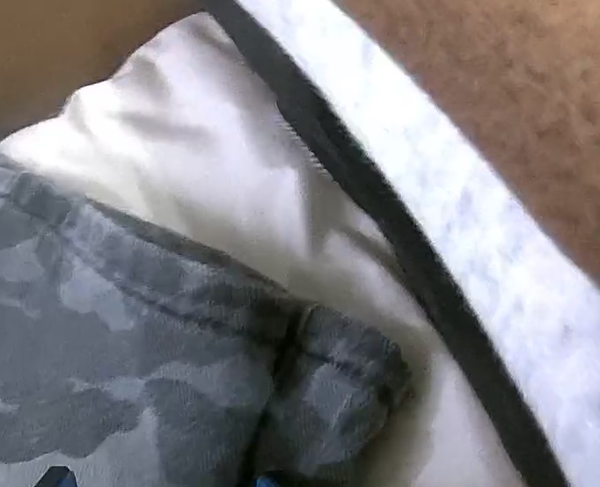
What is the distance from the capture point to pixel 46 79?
0.32 metres

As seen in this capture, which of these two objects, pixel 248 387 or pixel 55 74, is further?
pixel 55 74

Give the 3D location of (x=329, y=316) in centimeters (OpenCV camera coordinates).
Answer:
(0.8, 1.9, 17.0)

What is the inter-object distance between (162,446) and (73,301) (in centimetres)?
6.2

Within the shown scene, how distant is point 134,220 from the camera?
0.20 metres

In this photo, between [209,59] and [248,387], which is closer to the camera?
[248,387]

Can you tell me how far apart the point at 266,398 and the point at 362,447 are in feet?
0.09

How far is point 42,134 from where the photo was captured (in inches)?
10.97

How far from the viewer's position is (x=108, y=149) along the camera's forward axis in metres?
0.26

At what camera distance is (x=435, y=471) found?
0.525 ft

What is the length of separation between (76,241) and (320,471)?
0.364 ft

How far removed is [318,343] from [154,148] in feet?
0.39

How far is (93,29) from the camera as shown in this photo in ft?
1.02

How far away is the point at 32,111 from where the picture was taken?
33.4 centimetres

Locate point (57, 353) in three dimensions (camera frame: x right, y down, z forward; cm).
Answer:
(-7.6, 3.4, 19.5)

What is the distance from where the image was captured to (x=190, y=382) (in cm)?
16.8

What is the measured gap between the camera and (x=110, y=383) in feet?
0.59

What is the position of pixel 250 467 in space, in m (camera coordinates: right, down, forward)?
(-0.012, 0.058, 0.162)

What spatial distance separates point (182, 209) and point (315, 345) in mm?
82

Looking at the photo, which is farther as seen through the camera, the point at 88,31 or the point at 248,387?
the point at 88,31

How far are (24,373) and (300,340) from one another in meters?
0.10
